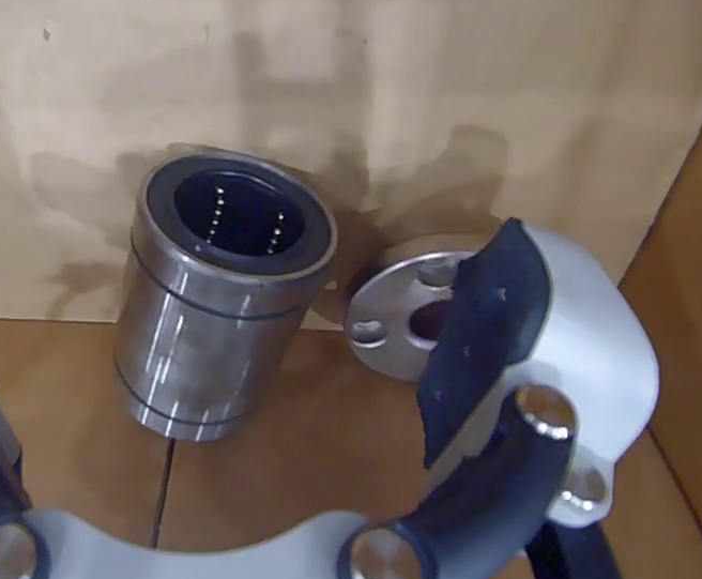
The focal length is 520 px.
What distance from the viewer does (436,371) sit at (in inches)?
4.37

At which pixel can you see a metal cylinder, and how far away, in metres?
[217,310], 0.113 metres

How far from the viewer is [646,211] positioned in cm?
17.6

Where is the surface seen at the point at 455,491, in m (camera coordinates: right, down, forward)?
(0.013, 0.027, 0.078)

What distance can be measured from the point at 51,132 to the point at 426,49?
10.5 cm

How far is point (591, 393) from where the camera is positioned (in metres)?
0.09

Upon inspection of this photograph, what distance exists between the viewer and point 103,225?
0.498 feet

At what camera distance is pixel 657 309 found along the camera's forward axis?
0.18m

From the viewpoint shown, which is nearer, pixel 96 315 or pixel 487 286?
pixel 487 286

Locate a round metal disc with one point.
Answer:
[394, 310]

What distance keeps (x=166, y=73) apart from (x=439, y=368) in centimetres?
9.6

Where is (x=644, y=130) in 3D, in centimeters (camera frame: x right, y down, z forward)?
(7.9, -4.3, 15.6)

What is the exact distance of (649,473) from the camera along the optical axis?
169 mm

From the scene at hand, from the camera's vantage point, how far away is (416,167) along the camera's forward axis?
6.09 inches

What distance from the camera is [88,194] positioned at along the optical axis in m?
0.14

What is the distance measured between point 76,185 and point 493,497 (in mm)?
133

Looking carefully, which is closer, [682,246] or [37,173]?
[37,173]

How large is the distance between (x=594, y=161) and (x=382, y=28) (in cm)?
7.5

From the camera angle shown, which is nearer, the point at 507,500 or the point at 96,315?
the point at 507,500
